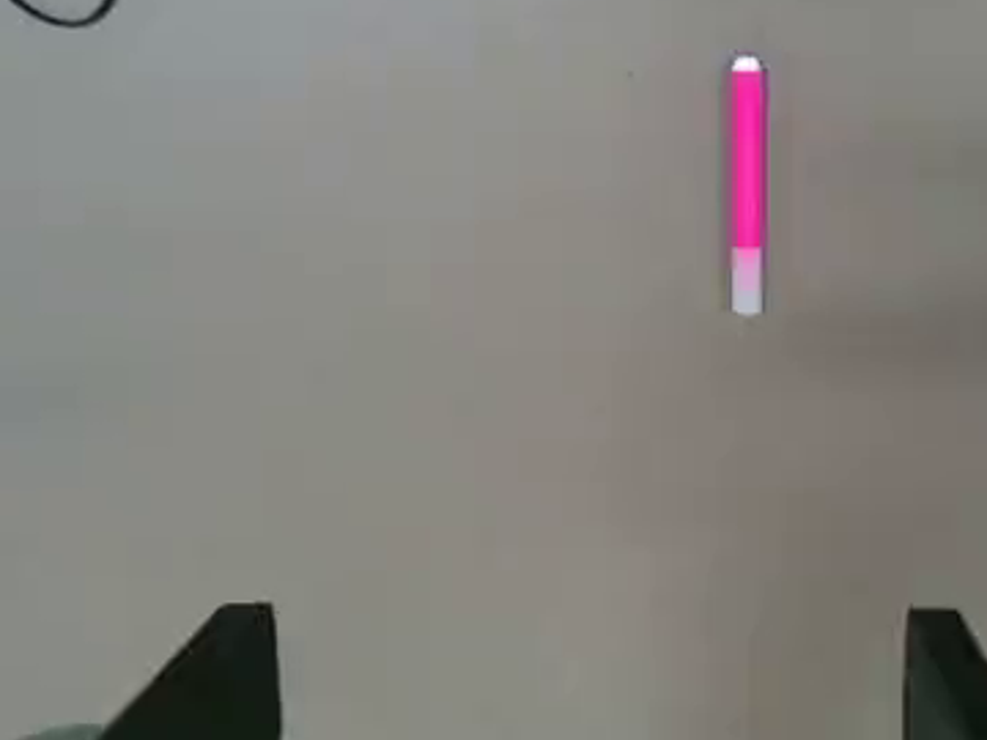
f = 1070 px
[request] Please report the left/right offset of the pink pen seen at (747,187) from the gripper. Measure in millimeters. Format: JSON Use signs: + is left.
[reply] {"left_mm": -50}
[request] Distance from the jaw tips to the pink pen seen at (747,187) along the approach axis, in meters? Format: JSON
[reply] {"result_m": 0.411}
